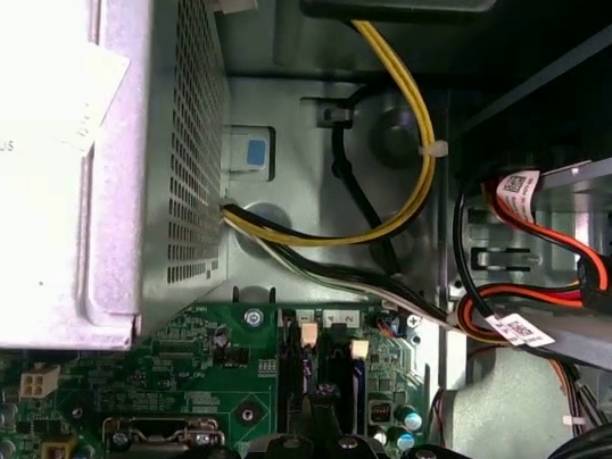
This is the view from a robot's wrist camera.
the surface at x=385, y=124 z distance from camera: 0.22 metres
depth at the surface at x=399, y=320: 0.20 metres
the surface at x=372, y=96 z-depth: 0.22 metres
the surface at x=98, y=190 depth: 0.06 metres
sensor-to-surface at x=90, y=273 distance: 0.06 metres
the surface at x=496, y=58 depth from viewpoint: 0.19 metres
